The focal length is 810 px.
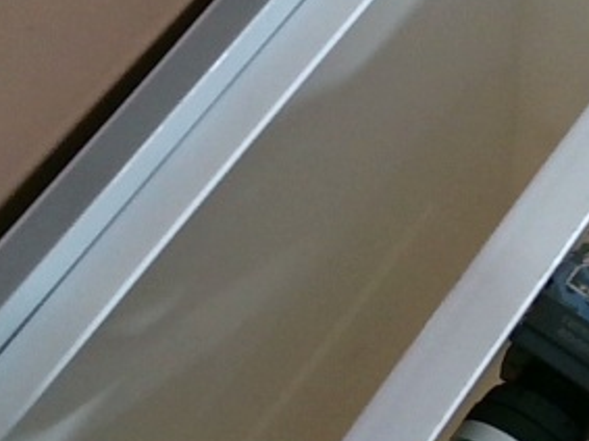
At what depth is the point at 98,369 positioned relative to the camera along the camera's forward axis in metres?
0.184

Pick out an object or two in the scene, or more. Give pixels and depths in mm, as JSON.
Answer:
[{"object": "green button", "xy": [558, 406], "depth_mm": 221}]

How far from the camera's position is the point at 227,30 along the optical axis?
0.169 meters

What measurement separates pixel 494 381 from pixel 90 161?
0.140 metres

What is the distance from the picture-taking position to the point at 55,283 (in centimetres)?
16.1

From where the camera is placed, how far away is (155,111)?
0.541 ft

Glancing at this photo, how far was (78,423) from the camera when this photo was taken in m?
0.187

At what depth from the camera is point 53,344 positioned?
15.7 centimetres

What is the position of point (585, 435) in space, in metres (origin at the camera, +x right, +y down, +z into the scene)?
(0.081, 0.060, 0.219)

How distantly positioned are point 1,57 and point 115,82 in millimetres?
30

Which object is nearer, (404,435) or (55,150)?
(404,435)

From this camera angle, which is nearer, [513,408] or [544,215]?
[544,215]

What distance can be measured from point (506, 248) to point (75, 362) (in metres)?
0.095

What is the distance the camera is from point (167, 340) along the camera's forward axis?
0.199m

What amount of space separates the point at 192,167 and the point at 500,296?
2.62 inches

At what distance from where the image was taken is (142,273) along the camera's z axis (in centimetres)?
16.7

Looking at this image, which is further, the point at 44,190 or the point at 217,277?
the point at 217,277

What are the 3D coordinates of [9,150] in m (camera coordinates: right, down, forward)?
(-0.056, -0.014, 0.160)
